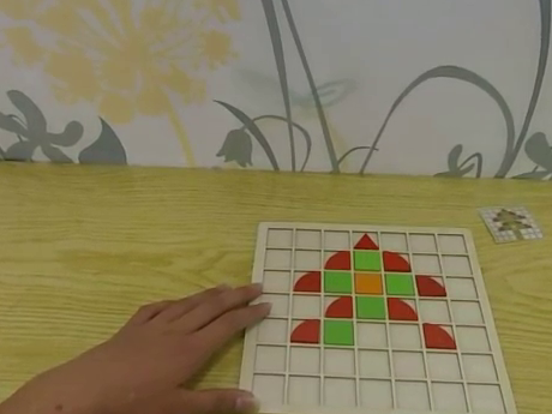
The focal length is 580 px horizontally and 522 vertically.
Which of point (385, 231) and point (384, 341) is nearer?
point (384, 341)

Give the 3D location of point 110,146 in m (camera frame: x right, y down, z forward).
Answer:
(-0.195, -0.079, 0.685)

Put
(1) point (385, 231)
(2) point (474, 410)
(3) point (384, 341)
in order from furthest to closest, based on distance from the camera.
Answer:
(1) point (385, 231), (3) point (384, 341), (2) point (474, 410)

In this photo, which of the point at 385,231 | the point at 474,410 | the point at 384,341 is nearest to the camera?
the point at 474,410

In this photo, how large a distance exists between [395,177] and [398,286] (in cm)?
17.5

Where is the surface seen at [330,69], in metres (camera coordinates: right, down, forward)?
(0.052, -0.145, 0.548)

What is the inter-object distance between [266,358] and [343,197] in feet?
0.774

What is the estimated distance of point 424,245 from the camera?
594mm

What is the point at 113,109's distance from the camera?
0.619m

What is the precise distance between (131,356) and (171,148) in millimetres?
309

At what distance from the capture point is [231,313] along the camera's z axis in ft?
1.677

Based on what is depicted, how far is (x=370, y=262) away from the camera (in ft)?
1.902

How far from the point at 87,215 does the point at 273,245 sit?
214 millimetres

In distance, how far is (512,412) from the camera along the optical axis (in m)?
0.469

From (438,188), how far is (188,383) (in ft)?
1.205

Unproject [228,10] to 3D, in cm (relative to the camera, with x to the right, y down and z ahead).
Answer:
(-4.2, -19.3, 50.6)

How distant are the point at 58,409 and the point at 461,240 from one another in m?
0.411

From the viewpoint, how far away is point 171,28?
527 millimetres

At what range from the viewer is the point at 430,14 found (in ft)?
1.605

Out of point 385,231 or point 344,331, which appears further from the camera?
point 385,231

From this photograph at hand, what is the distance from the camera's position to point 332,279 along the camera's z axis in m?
0.565

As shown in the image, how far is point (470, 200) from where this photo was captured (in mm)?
652
